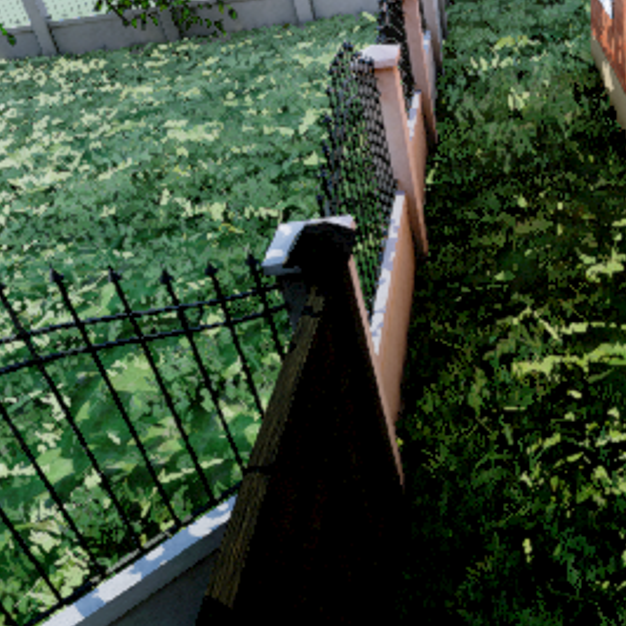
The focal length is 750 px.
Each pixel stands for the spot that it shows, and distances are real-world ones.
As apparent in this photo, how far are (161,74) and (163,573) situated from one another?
634 inches

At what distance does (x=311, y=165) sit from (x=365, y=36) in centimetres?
706

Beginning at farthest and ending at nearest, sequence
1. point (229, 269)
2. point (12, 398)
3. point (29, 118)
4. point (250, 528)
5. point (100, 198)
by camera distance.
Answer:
point (29, 118), point (100, 198), point (229, 269), point (12, 398), point (250, 528)

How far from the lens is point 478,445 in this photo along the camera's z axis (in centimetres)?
575

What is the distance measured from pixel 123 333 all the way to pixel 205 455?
262 cm

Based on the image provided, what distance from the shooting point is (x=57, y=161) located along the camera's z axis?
14.2 m

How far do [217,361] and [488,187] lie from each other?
419cm

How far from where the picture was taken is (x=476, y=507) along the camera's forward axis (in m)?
5.04

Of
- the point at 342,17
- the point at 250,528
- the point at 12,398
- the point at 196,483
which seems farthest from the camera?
the point at 342,17

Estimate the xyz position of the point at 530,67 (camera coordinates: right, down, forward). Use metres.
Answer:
(3.89, -4.31, 12.99)

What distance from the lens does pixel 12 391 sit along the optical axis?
8101 mm

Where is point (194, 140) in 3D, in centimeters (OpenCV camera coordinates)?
(-202, -307, 1405)

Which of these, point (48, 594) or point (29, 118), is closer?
point (48, 594)

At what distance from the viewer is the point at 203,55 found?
63.8ft

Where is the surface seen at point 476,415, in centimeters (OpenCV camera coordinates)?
(130, 80, 572)

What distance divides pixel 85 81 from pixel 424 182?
40.3 feet

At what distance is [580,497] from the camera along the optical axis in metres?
4.79

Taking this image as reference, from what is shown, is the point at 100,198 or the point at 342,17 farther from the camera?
the point at 342,17

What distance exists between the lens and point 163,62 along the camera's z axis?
1951 cm

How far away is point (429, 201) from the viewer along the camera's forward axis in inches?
374

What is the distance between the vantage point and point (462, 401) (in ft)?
19.7

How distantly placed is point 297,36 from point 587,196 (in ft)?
39.7

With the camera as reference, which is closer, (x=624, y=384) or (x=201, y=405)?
(x=624, y=384)
